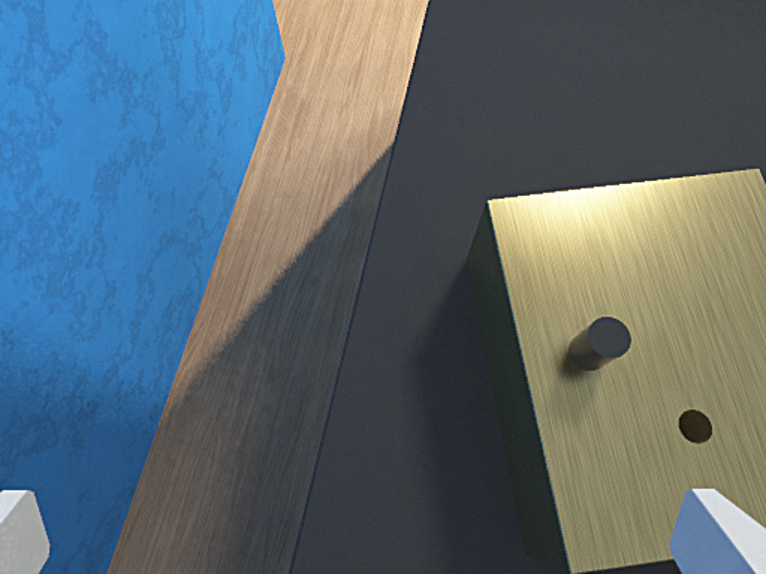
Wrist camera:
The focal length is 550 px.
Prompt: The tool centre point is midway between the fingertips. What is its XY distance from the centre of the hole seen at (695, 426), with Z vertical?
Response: Approximately 141 mm.

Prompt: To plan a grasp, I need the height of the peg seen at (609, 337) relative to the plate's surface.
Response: Approximately 25 mm.

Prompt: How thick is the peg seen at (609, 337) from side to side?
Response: Approximately 18 mm.

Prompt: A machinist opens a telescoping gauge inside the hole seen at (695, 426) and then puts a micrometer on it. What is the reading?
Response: Approximately 14 mm.

